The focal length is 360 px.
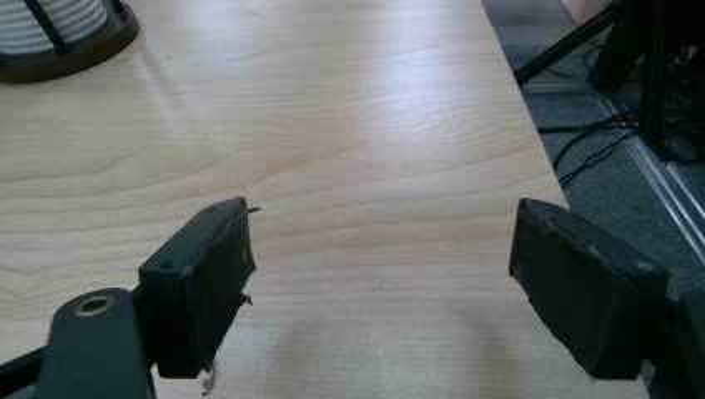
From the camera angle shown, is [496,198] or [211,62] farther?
[211,62]

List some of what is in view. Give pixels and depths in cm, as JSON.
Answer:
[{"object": "filament spool", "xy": [50, 20], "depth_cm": 22.0}]

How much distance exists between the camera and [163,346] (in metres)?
0.067

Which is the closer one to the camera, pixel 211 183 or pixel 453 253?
pixel 453 253

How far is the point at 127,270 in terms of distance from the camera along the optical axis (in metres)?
0.134

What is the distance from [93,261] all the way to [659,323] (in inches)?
6.70

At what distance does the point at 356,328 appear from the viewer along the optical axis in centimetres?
11.3

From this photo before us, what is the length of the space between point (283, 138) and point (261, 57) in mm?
87

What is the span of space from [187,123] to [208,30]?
0.114 meters

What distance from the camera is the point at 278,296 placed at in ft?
0.401

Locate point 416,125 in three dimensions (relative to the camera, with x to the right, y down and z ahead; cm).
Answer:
(3.2, -3.6, 17.6)

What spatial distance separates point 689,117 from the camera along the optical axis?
1.036 m

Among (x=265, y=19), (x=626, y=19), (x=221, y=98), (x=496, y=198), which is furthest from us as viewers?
(x=626, y=19)

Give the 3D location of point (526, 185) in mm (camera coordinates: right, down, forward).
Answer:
(71, -6, 146)

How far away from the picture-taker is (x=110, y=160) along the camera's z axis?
177 mm

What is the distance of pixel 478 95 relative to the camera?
7.42 inches

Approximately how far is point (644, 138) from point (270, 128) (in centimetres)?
119.4

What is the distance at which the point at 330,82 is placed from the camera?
8.15 inches
